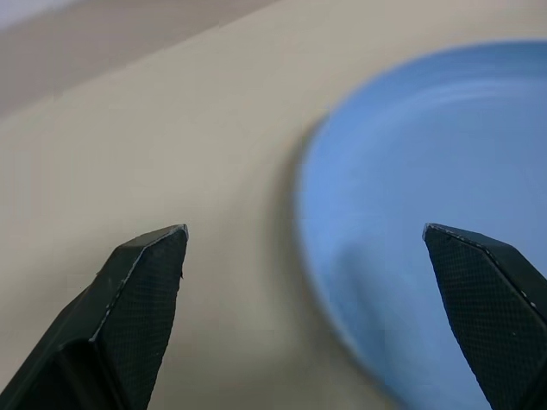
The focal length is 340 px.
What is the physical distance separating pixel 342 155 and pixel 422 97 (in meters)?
0.064

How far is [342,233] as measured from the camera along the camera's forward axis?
13.3 centimetres

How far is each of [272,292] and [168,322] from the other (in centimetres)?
4.8

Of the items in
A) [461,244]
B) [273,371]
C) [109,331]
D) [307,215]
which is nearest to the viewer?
[109,331]

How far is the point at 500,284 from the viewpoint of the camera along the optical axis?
0.068m

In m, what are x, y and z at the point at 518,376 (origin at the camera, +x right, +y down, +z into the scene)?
(0.046, 0.032, 0.063)

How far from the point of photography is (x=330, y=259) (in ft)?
0.416

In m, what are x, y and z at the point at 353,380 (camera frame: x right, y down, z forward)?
(0.025, 0.054, 0.105)

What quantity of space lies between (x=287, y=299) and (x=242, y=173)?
0.220 ft

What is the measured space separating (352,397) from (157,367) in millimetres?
59

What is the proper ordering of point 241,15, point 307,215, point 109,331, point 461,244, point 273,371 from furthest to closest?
point 241,15, point 307,215, point 273,371, point 461,244, point 109,331

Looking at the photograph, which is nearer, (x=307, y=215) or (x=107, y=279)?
(x=107, y=279)

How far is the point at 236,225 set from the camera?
14.6cm

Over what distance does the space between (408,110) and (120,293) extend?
162 mm

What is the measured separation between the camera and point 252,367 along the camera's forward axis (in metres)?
0.109

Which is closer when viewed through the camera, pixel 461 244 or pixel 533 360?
pixel 533 360

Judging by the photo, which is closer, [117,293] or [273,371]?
[117,293]

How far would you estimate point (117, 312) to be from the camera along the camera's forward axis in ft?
0.203

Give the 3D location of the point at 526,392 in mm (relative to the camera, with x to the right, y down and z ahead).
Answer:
(46, 34, 60)

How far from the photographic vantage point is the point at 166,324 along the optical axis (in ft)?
0.273

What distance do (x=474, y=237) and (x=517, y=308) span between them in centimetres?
2.2

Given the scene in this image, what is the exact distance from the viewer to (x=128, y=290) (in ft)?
0.216

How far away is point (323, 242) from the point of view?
5.15 inches
